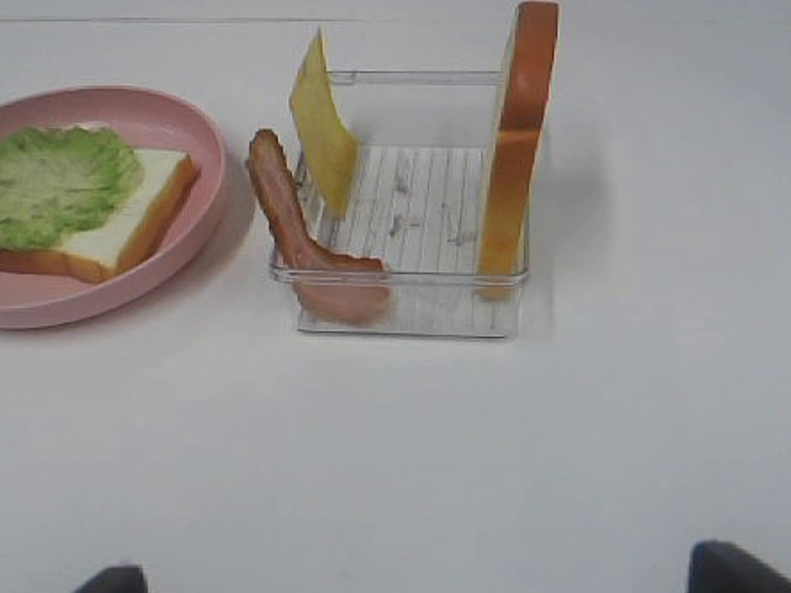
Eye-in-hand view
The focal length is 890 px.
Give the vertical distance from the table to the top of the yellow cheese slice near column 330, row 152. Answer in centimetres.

approximately 7.7 centimeters

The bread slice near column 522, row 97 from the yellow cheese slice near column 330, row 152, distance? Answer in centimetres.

approximately 15.9 centimeters

